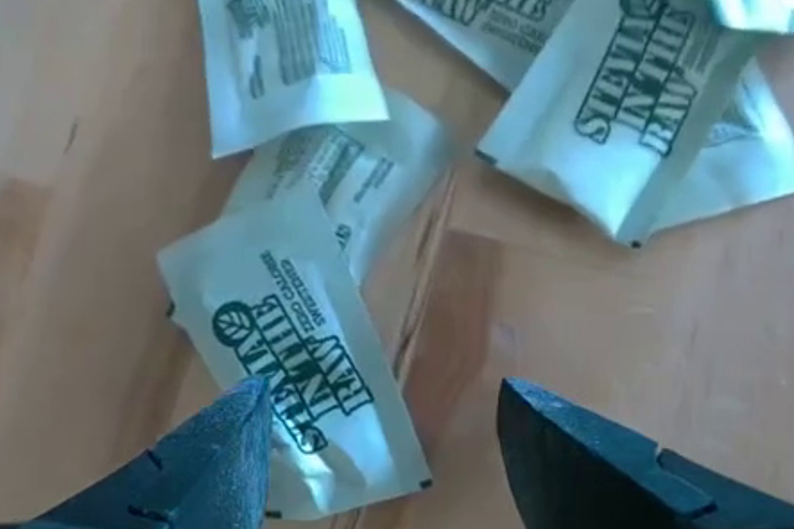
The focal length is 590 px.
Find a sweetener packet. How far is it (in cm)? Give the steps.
Position in the image: (612, 110)
Endpoints: (547, 43), (706, 140)
Size in the image = √((706 - 547)² + (140 - 43)²) = 186 px
True size ≈ 3.5 cm
Depth = focal length × true size / size in the image = 590 × 3.5 / 186 = 11.1 cm
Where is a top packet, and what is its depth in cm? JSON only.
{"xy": [764, 2], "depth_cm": 10.5}
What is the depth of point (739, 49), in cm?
11.1
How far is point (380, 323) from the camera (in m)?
0.117
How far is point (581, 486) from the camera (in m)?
0.077
